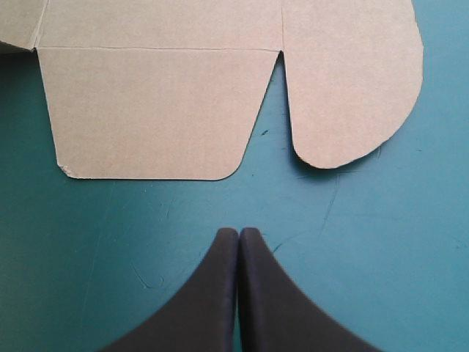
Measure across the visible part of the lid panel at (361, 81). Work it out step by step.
Physical size ≈ 9.0 cm
Edges: (287, 84), (422, 80)
Apparent size = √((422 - 287)² + (84 - 80)²) = 135 px
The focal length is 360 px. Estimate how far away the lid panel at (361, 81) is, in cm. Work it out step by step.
Distance = focal length × physical size / apparent size = 360 × 9.0 / 135 = 24.0 cm
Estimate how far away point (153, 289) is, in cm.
21.2
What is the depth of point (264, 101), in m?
0.245
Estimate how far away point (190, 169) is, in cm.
23.1
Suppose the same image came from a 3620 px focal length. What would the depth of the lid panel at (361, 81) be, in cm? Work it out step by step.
Distance = focal length × physical size / apparent size = 3620 × 9.0 / 135 = 241.3 cm
